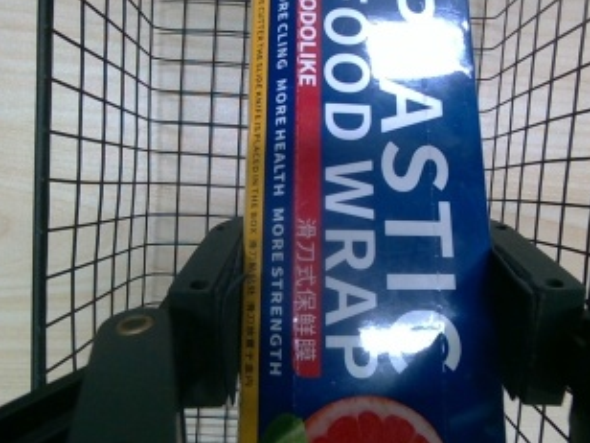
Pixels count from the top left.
is the spot at pixel (12, 223) more distant from the lens than the spot at pixel (309, 81) Answer: yes
The spot at pixel (537, 54): less than 0.08 m from camera? Answer: no
nearer the camera? the spot at pixel (146, 31) or the spot at pixel (393, 252)
Answer in a sentence. Answer: The spot at pixel (393, 252) is nearer the lens.
Tell me the distance from the viewpoint to the spot at pixel (60, 68). Answer in a sentence. Answer: I'd estimate 0.180 m.
What's the distance from my viewpoint to the spot at pixel (6, 325)? Answer in a sentence. Answer: The camera is 0.187 m from the spot at pixel (6, 325).
How far apart are the spot at pixel (60, 68) and the spot at pixel (12, 223) in real space, point to point? Tell me briefly. Answer: Around 0.069 m.
In three-dimensional space, how far apart are the spot at pixel (146, 31) and the spot at pixel (537, 54)? Tell me briefly. Answer: Close to 0.170 m.
